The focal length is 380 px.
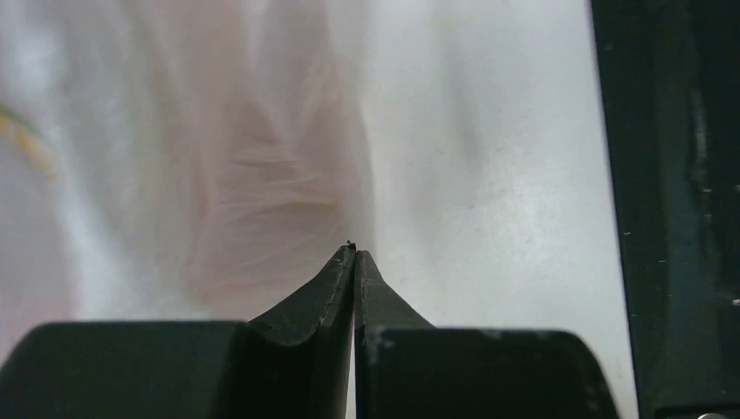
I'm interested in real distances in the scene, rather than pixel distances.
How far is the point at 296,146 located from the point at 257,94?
53mm

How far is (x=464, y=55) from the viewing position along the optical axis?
288mm

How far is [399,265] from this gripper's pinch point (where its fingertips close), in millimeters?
174

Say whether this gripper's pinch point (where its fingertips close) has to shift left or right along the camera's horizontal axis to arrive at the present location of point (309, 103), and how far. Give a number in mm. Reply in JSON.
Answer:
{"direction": "left", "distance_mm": 42}

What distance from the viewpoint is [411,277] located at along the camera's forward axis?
0.318m

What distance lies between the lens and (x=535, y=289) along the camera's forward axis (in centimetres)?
30.9

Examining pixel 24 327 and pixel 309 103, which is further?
pixel 24 327

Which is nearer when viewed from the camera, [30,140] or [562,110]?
[562,110]

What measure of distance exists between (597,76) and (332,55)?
0.662ft

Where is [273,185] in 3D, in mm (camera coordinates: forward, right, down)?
(317, -79, -24)

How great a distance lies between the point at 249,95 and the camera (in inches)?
12.23

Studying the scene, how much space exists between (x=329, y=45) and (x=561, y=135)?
7.64 inches

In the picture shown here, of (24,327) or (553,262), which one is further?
(24,327)

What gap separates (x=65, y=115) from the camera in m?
0.329

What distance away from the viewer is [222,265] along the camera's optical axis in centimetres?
33.3

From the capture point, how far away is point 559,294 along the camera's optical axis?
307 millimetres

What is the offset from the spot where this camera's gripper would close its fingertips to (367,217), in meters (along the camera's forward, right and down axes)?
(0.166, 0.005, -0.014)

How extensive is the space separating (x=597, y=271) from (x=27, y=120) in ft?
1.656

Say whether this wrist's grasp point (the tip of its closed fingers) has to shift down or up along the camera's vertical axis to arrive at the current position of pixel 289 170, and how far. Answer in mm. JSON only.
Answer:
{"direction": "up", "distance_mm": 53}

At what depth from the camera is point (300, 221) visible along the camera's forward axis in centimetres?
32.1

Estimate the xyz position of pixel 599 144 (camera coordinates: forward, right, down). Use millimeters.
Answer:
(287, 178, -53)

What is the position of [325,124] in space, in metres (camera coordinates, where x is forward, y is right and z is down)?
(0.308, -0.034, -0.073)

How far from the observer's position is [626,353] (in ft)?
1.008

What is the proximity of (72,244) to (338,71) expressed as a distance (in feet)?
0.955

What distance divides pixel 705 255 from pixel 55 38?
56.0 centimetres
